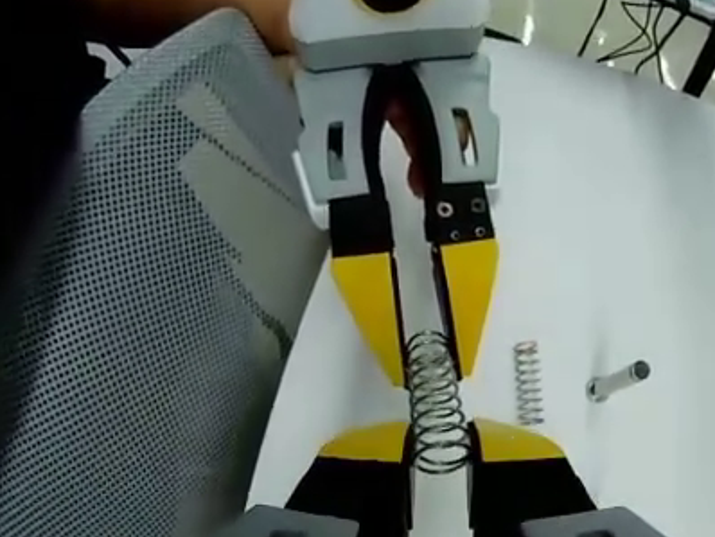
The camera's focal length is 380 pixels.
point x=590, y=8 depth estimate - 162cm
more remote of the pin at x=620, y=376 and point x=561, y=24 - point x=561, y=24
nearer of point x=511, y=388 and point x=324, y=320 - point x=511, y=388
point x=286, y=340 depth value - 30cm
point x=478, y=388 observed depth - 21cm
